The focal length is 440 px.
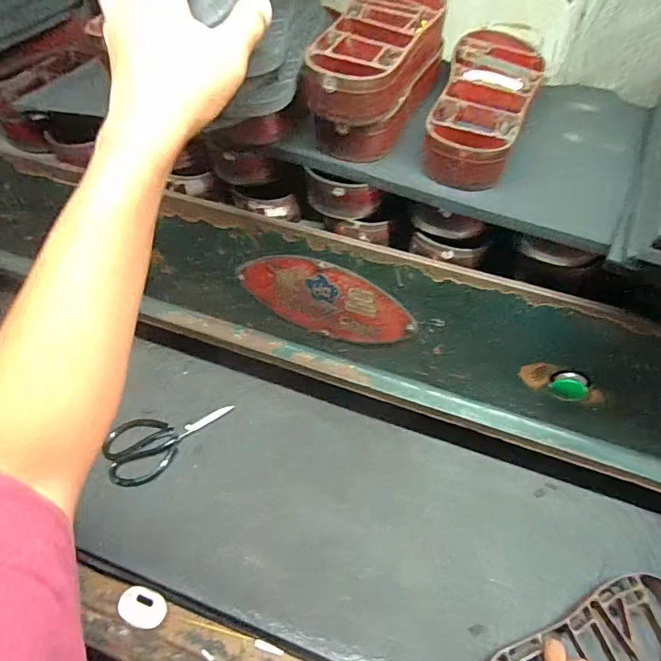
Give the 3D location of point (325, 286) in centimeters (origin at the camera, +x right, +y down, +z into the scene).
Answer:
(-0.5, -5.0, 54.6)

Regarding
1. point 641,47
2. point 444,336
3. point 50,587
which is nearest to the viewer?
point 50,587

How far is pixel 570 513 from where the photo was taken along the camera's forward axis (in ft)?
1.894

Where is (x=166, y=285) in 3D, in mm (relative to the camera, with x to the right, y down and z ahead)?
(-243, -62, 689)

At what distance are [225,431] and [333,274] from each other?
0.309 m

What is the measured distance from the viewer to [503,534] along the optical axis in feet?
1.857

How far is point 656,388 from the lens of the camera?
0.454m

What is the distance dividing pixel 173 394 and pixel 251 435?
14.8 cm

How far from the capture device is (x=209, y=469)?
63.3 cm

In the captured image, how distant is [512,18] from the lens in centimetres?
130.3

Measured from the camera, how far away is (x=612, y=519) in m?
0.568

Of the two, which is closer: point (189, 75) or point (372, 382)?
point (189, 75)

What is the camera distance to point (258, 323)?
66.5 cm

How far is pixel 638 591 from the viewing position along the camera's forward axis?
1.589 feet

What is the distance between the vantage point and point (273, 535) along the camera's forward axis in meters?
0.578

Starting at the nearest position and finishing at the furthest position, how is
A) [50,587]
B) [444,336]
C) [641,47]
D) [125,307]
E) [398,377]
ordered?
[50,587] < [125,307] < [444,336] < [398,377] < [641,47]

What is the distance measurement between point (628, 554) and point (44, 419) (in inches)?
26.59

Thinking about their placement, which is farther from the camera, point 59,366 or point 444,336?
point 444,336

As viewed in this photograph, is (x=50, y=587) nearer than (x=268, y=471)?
Yes

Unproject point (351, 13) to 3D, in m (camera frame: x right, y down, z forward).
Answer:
(0.023, -0.305, 0.464)

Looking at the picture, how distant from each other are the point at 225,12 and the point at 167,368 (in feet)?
1.771

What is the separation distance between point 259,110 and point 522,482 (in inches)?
22.43

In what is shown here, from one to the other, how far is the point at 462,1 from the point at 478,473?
53.74 inches
